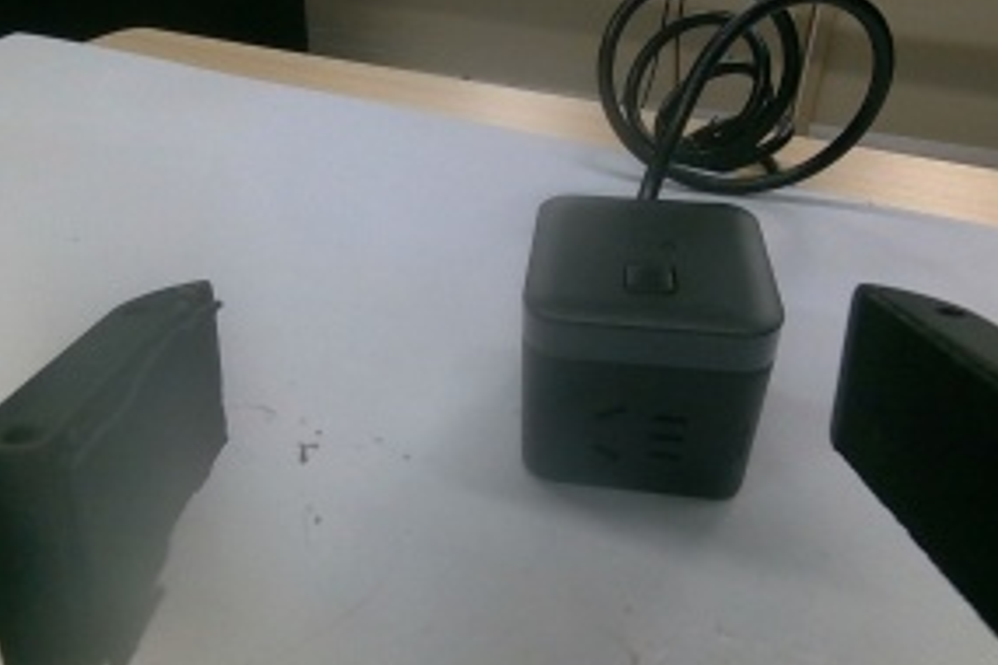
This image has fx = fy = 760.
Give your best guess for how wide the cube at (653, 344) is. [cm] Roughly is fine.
Approximately 6 centimeters
